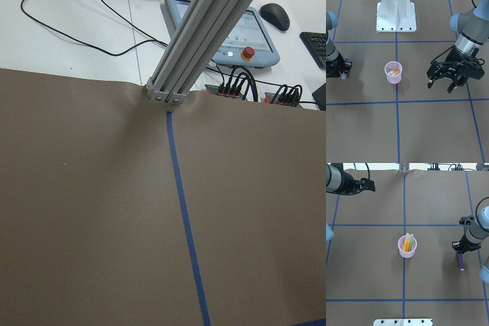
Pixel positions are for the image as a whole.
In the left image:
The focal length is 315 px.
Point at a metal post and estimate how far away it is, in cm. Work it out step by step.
Pixel: (193, 48)
Edges: (175, 32), (212, 57)
Size in pixels = √((212 − 175)² + (57 − 32)²) = 45 px
Actual size ≈ 6.7 cm
Distance from the camera = focal length × actual size / size in pixels = 315 × 6.7 / 45 = 46.9 cm
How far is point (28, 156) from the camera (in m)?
0.423
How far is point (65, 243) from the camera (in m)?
0.391
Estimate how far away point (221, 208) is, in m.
0.493
